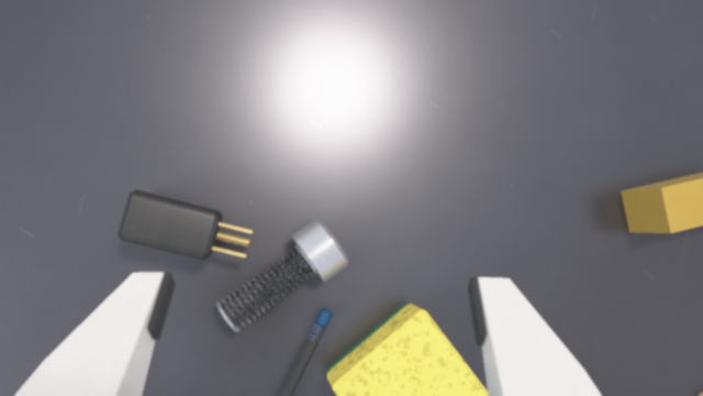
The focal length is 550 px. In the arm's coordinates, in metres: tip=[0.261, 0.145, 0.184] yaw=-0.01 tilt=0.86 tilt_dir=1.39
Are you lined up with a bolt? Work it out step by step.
Bolt: pixel (307, 259)
Going straight down, the gripper lands at: (282, 247)
Gap right in the image ≈ 0.011 m
Gap up in the image ≈ -0.004 m
Image right, in the arm's axes = (cos(yaw), sin(yaw)) = (cos(-0.01), sin(-0.01)) = (1.000, -0.010)
Image up, in the arm's axes = (-sin(yaw), cos(yaw)) = (0.010, 1.000)
Move = gap right × image right + gap up × image up = 0.011 × (1.000, -0.010) + (-0.004) × (0.010, 1.000) = (0.011, -0.004) m
New position = tip + move = (0.261, 0.145) + (0.011, -0.004) = (0.272, 0.141) m
Distance to move = √(0.011² + (-0.004)²) = 0.012 m
Lined up (within 0.02 m)? 0.012 < 0.02, so yes
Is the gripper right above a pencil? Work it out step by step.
Pencil: pixel (305, 353)
Going straight down, the gripper lands at: (282, 247)
Gap right in the image ≈ 0.014 m
Gap up in the image ≈ -0.058 m
Image right, in the arm's axes = (cos(yaw), sin(yaw)) = (cos(-0.01), sin(-0.01)) = (1.000, -0.010)
Image up, in the arm's axes = (-sin(yaw), cos(yaw)) = (0.010, 1.000)
Move = gap right × image right + gap up × image up = 0.014 × (1.000, -0.010) + (-0.058) × (0.010, 1.000) = (0.013, -0.058) m
New position = tip + move = (0.261, 0.145) + (0.013, -0.058) = (0.274, 0.087) m
Distance to move = √(0.013² + (-0.058)²) = 0.059 m
Lined up (within 0.02 m)? 0.059 ≥ 0.02, so no
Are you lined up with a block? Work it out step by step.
Block: pixel (666, 206)
Going straight down, the gripper lands at: (282, 247)
Gap right in the image ≈ 0.218 m
Gap up in the image ≈ 0.027 m
Image right, in the arm's axes = (cos(yaw), sin(yaw)) = (cos(-0.01), sin(-0.01)) = (1.000, -0.010)
Image up, in the arm's axes = (-sin(yaw), cos(yaw)) = (0.010, 1.000)
Move = gap right × image right + gap up × image up = 0.218 × (1.000, -0.010) + 0.027 × (0.010, 1.000) = (0.218, 0.025) m
New position = tip + move = (0.261, 0.145) + (0.218, 0.025) = (0.479, 0.170) m
Distance to move = √(0.218² + 0.025²) = 0.219 m
Lined up (within 0.02 m)? 0.219 ≥ 0.02, so no
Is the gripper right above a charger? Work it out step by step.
Charger: pixel (176, 226)
Going straight down, the gripper lands at: (282, 247)
Gap right in the image ≈ -0.054 m
Gap up in the image ≈ 0.012 m
Image right, in the arm's axes = (cos(yaw), sin(yaw)) = (cos(-0.01), sin(-0.01)) = (1.000, -0.010)
Image up, in the arm's axes = (-sin(yaw), cos(yaw)) = (0.010, 1.000)
Move = gap right × image right + gap up × image up = -0.054 × (1.000, -0.010) + 0.012 × (0.010, 1.000) = (-0.054, 0.013) m
New position = tip + move = (0.261, 0.145) + (-0.054, 0.013) = (0.207, 0.158) m
Distance to move = √((-0.054)² + 0.013²) = 0.056 m
Lined up (within 0.02 m)? 0.056 ≥ 0.02, so no
